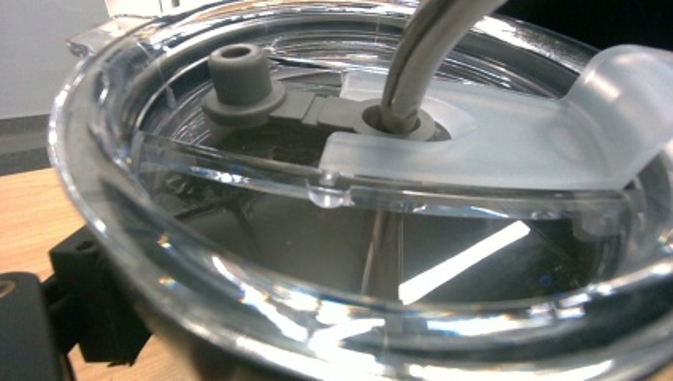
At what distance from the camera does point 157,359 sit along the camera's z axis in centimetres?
26.2

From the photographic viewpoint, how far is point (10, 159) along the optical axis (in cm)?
128.4

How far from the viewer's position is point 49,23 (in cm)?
123.5

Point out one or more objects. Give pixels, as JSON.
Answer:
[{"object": "metal straw", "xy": [429, 48]}, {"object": "grey plug", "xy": [238, 75]}]

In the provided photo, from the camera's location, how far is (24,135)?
1399 mm
